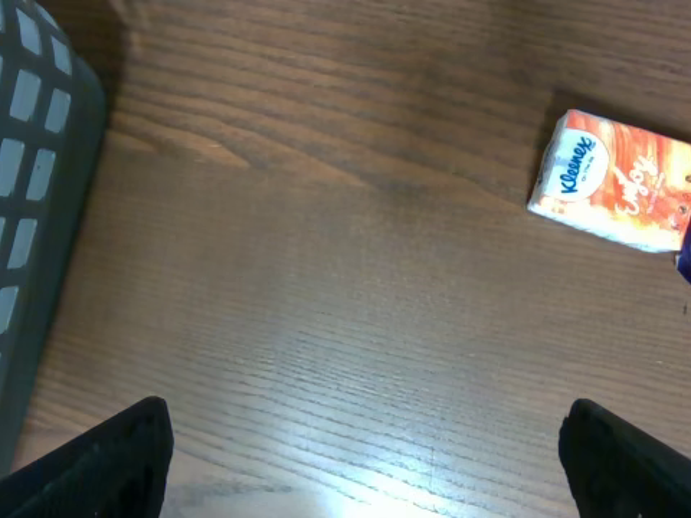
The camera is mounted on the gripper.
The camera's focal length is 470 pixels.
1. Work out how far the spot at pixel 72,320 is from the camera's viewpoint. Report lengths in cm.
Looks like 29.9 centimetres.
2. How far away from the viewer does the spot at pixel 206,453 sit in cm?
It's about 28.7 centimetres away.
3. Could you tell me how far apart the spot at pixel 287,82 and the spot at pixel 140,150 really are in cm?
Straight line: 10.0 centimetres.
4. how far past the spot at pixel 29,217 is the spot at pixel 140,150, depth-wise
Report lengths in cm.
It's 4.8 centimetres farther away.
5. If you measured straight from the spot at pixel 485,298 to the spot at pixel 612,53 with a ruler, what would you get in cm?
I get 15.4 centimetres.
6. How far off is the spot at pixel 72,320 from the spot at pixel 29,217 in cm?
Somewhere around 8.1 centimetres.
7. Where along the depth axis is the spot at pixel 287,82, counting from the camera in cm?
Depth: 28.0 centimetres.
